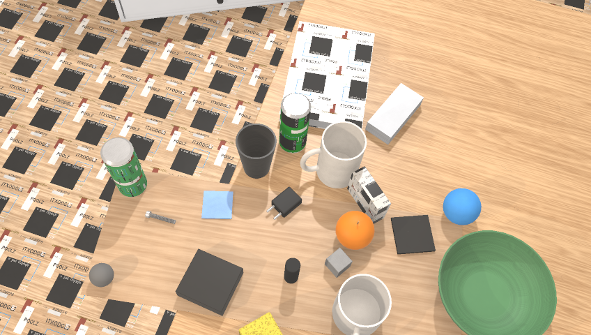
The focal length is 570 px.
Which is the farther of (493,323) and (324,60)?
(324,60)

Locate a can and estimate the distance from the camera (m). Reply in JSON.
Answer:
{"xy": [294, 122], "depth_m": 0.992}

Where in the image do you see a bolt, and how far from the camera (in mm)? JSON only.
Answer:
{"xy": [159, 217], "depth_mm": 1013}

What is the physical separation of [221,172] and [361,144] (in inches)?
44.58

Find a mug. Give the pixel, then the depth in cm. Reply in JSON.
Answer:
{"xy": [341, 146], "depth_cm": 107.8}

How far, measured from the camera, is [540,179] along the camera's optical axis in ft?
3.605

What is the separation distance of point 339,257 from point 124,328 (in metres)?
1.105

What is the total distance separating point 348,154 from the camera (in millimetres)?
1090

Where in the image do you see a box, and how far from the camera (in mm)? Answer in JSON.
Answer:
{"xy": [210, 282], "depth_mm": 945}

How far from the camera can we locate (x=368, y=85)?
1179mm

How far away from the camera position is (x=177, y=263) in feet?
3.237

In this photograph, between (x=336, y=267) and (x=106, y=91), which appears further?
(x=106, y=91)

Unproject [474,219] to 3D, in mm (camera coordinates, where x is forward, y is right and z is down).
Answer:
(1006, 317, 92)

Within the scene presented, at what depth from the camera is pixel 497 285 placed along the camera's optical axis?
99.4cm

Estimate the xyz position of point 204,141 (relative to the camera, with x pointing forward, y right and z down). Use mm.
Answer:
(2135, -342, -98)

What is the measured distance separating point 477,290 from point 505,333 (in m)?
0.083

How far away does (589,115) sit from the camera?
3.846 feet

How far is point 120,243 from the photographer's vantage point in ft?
3.275

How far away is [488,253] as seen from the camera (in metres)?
1.006

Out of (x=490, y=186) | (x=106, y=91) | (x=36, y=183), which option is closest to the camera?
(x=490, y=186)

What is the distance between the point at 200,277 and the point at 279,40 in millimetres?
1593
